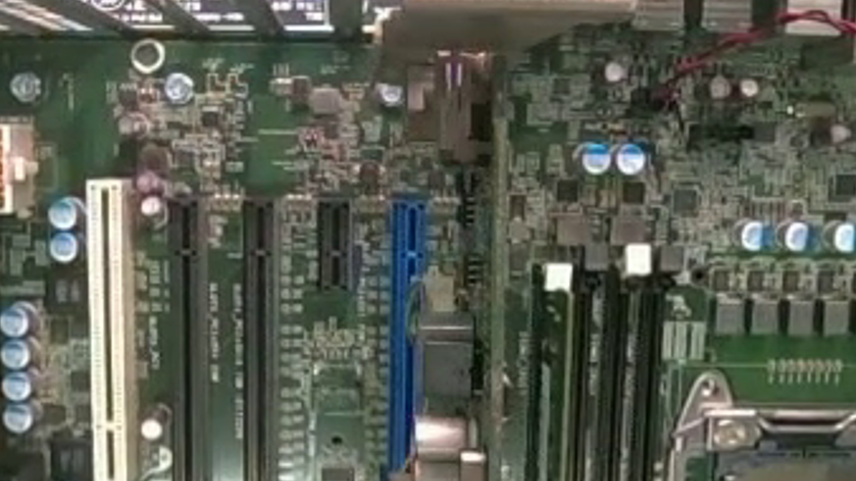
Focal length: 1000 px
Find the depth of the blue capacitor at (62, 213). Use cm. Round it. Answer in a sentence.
It's 27 centimeters away.
